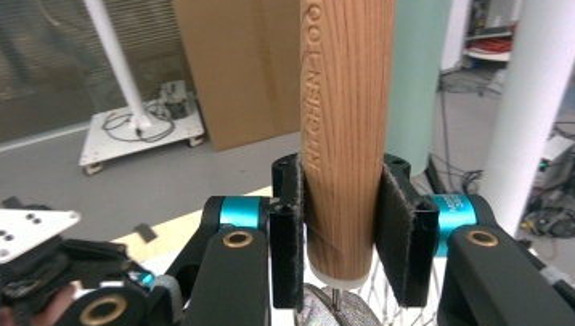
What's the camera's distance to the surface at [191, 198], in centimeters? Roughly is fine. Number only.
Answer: 168
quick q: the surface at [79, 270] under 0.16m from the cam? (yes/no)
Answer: no
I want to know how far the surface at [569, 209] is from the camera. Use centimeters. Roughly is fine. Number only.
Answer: 124
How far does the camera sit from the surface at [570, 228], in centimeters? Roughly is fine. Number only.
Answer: 121
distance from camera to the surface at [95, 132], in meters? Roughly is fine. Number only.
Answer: 2.20
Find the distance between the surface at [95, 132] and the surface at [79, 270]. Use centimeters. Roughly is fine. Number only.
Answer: 213
